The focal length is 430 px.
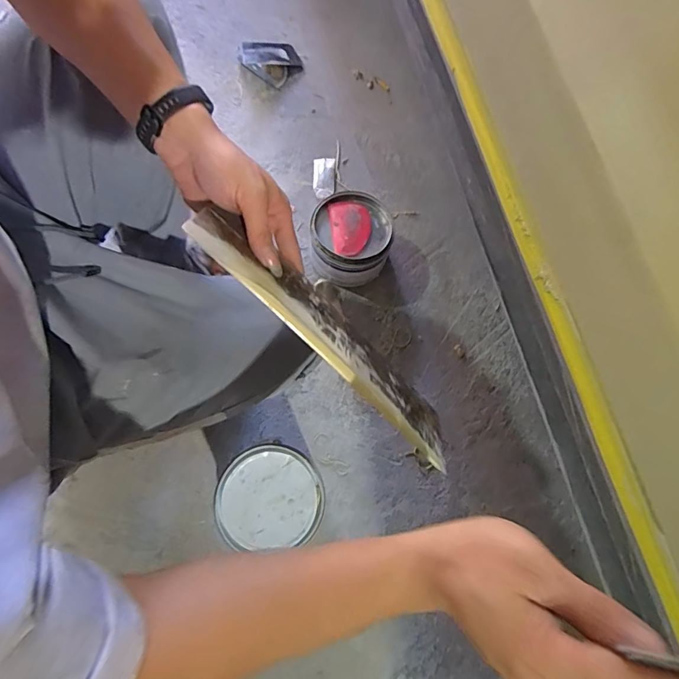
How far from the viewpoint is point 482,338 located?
836mm

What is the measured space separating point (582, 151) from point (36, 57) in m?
0.442

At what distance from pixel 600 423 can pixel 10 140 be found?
0.557m

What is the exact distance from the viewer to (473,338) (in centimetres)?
83.4

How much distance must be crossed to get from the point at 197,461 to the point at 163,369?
1.143 ft

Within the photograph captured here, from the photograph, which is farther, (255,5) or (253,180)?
(255,5)

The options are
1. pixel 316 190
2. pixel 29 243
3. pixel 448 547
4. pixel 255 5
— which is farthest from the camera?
pixel 255 5

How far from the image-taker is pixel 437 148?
930 millimetres

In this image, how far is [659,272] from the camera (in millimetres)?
222

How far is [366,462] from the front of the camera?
75.4 centimetres

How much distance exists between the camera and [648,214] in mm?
220

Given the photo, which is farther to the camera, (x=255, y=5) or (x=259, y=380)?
(x=255, y=5)

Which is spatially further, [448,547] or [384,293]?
[384,293]

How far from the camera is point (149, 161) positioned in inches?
18.73

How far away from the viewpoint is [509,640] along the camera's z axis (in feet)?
0.676

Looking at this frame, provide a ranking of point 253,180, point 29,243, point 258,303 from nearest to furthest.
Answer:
point 253,180
point 29,243
point 258,303

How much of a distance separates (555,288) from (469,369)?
0.515m

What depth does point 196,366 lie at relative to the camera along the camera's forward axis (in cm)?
47.2

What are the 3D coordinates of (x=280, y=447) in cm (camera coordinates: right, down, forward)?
(-8.3, 15.2, 60.1)

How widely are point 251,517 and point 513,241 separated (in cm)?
46.8

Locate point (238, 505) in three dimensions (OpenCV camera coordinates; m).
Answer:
(-0.138, 0.225, 0.580)

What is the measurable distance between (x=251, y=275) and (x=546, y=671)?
307mm

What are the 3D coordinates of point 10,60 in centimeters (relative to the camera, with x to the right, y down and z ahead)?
(-28.4, -24.1, 36.9)
